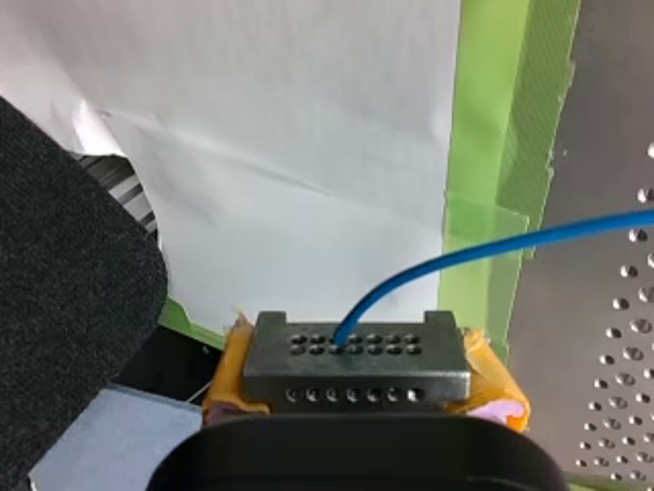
<question>What's the depth to the spot at pixel (377, 101)? A rough figure will do. Reply in plain English.</question>
<answer>Close to 0.27 metres.</answer>
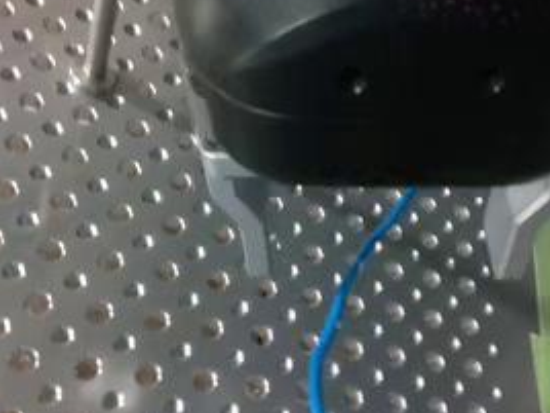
<question>What's the depth to the spot at pixel (122, 171)? A rough figure will do. Reply in plain English.</question>
<answer>Close to 0.26 metres.</answer>
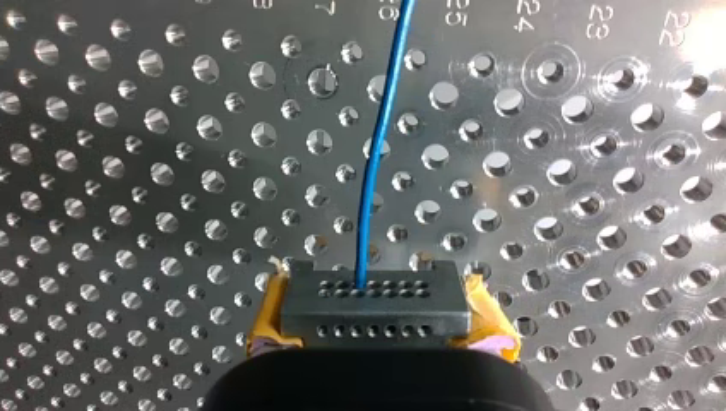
<question>What's the depth to the spot at pixel (274, 45)? A rough figure will do. Reply in plain English.</question>
<answer>Close to 0.17 metres.</answer>
